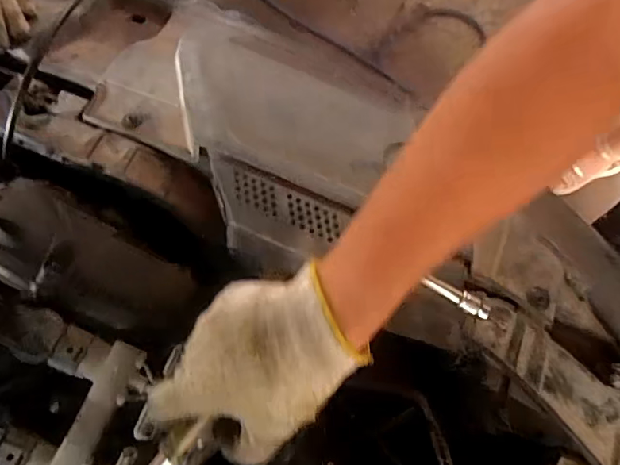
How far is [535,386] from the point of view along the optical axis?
417 mm

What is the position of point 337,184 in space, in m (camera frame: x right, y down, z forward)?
(0.025, -0.044, 0.463)

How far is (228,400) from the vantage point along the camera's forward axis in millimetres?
298

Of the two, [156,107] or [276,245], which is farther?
[156,107]

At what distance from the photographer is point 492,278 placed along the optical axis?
45.6cm

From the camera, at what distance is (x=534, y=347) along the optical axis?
0.432 metres

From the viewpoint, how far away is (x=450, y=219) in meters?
0.283

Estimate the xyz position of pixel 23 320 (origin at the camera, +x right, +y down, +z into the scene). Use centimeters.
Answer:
(-22.9, 7.0, 38.8)

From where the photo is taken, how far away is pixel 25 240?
41.0 centimetres

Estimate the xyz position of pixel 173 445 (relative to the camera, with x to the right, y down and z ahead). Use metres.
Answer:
(-0.087, 0.136, 0.314)

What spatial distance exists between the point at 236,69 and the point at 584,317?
0.414 m

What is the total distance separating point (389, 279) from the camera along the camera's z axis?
28.4 centimetres

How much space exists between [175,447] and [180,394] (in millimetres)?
40

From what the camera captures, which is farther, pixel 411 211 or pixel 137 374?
pixel 137 374

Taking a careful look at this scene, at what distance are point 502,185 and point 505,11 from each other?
1.286 meters

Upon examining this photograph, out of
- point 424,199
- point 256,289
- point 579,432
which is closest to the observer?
point 424,199

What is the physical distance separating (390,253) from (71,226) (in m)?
0.292

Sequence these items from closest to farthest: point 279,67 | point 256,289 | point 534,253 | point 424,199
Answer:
point 424,199, point 256,289, point 534,253, point 279,67

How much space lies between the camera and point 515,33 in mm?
273

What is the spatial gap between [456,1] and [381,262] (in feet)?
4.359

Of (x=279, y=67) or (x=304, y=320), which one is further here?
(x=279, y=67)

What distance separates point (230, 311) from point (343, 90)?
31.9cm

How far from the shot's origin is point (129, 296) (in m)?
0.422
